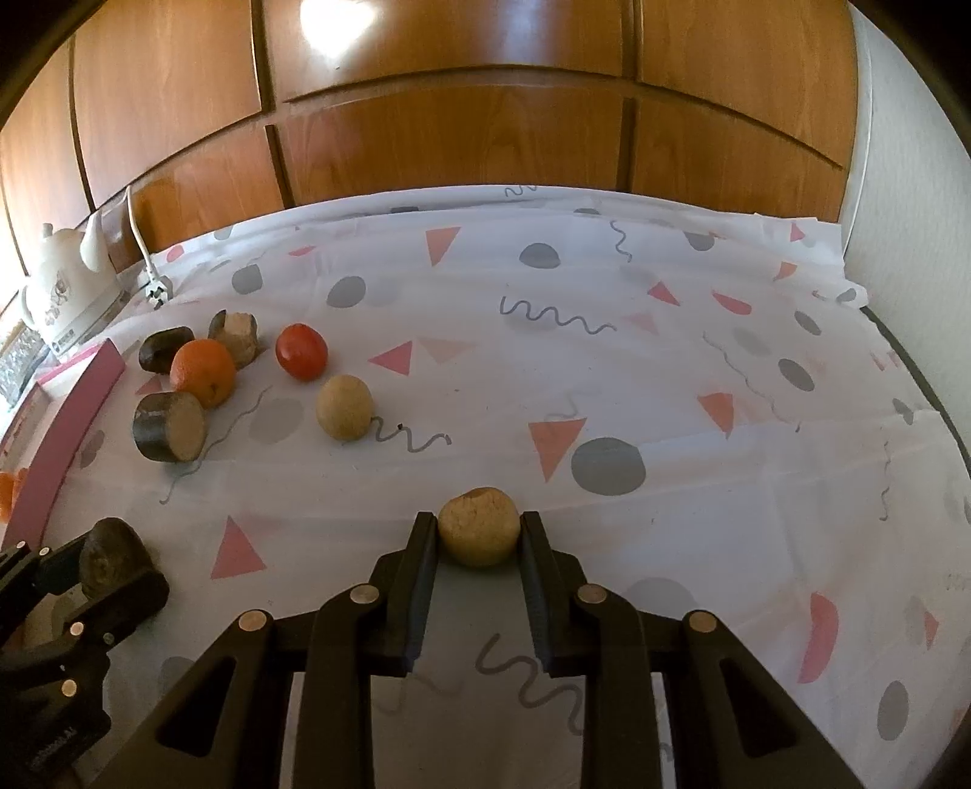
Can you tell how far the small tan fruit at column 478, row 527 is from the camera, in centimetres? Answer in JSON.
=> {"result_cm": 10.7}
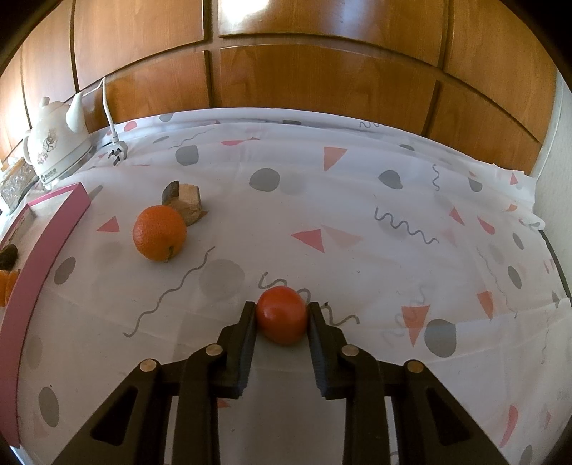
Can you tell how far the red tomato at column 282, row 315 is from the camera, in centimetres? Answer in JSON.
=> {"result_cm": 10.1}
